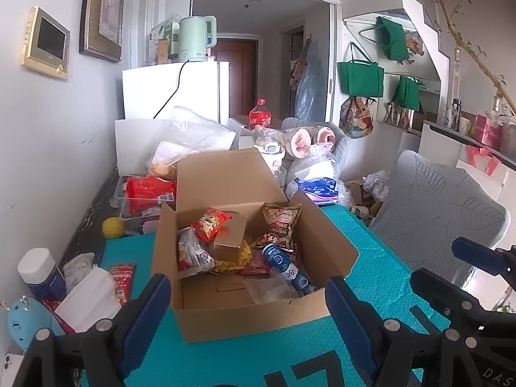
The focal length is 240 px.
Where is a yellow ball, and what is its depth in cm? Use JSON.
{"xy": [113, 227], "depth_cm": 47.9}
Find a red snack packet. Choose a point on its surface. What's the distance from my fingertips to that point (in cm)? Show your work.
Where the fingertips would meet: pixel (245, 274), depth ~ 13.1 cm
Red snack packet: pixel (210, 222), depth ~ 38.4 cm
Ahead = object depth - fingertip depth = 38.4 - 13.1 = 25.3 cm
Right of the fingertips ~ -5.7 cm
Down from the fingertips ~ -1.9 cm
Distance = sqrt(ahead**2 + right**2 + down**2) = sqrt(25.3**2 + (-5.7)**2 + (-1.9)**2) = 26.0 cm
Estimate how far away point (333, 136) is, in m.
0.699
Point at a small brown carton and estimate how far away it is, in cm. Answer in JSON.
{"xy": [231, 241], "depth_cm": 37.6}
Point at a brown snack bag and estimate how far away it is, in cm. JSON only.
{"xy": [281, 220], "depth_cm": 42.1}
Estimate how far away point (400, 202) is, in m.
0.618
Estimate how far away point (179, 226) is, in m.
0.448
